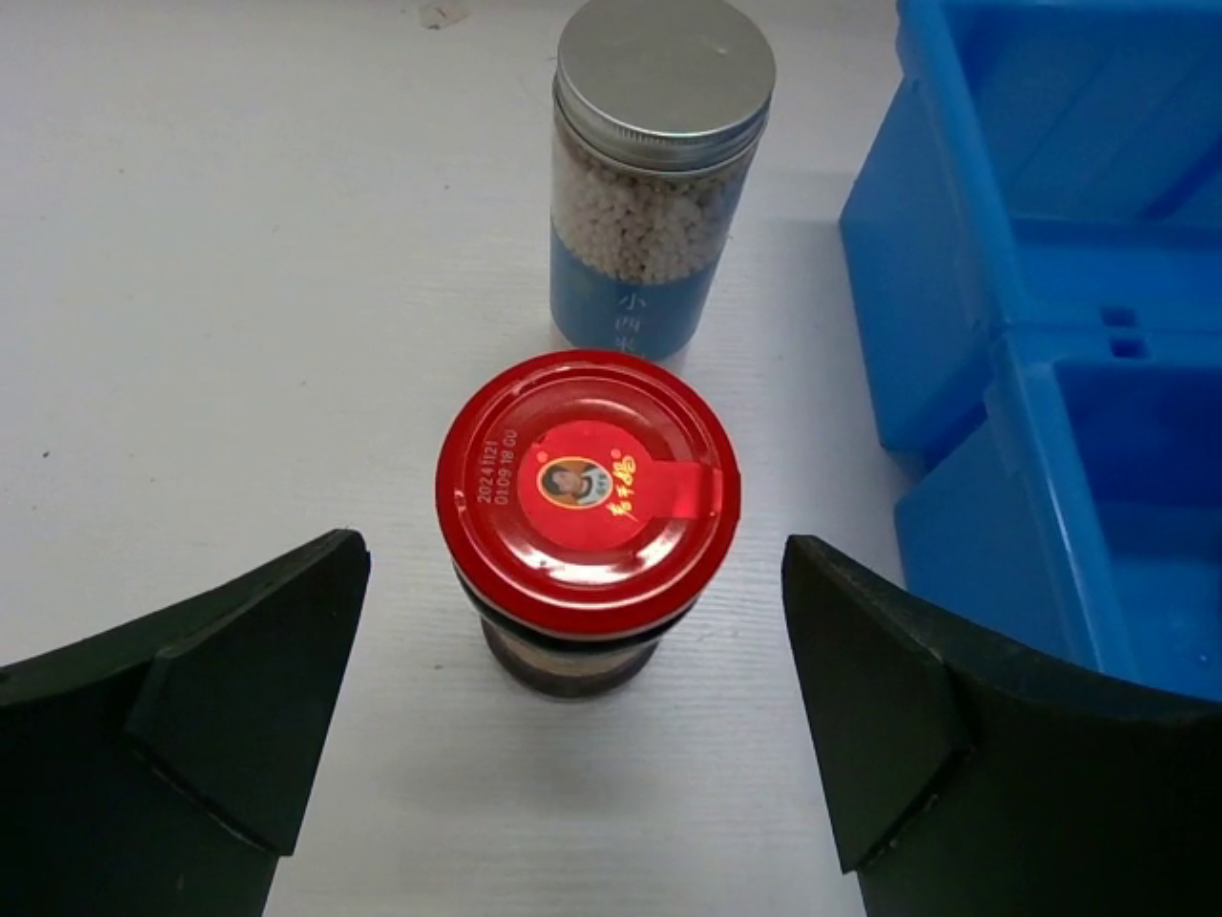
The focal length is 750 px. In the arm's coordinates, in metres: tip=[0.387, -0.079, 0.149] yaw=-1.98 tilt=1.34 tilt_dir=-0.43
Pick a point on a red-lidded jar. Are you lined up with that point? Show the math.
Red-lidded jar: pixel (592, 488)
Going straight down, the gripper lands at: (568, 558)
Error right in the picture ~ 0.005 m
Error up in the picture ~ 0.015 m
Picture right, in the arm's axes = (cos(yaw), sin(yaw)) = (cos(-1.98), sin(-1.98)) = (-0.398, -0.917)
Picture up, in the arm's axes = (-sin(yaw), cos(yaw)) = (0.917, -0.398)
Move = error right * picture right + error up * picture up = 0.005 * (-0.398, -0.917) + 0.015 * (0.917, -0.398) = (0.012, -0.011) m
New position = tip + move = (0.387, -0.079) + (0.012, -0.011) = (0.399, -0.090) m
Length of the move = sqrt(0.012**2 + (-0.011)**2) = 0.016 m
Lined up (within 0.02 m)? 0.016 < 0.02, so yes
